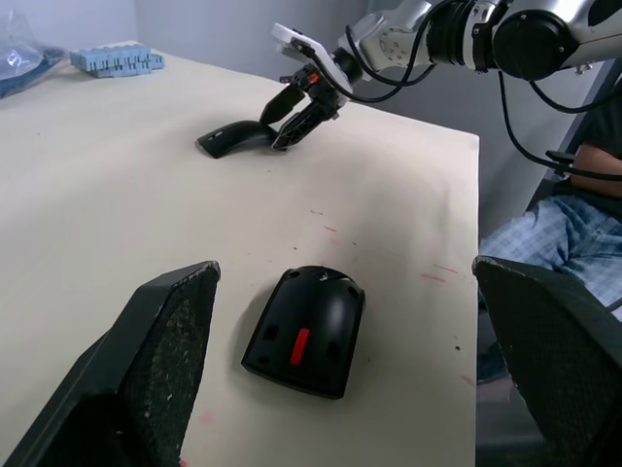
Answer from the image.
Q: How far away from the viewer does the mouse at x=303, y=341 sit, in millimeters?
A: 207 mm
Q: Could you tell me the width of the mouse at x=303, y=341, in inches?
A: 2.2 in
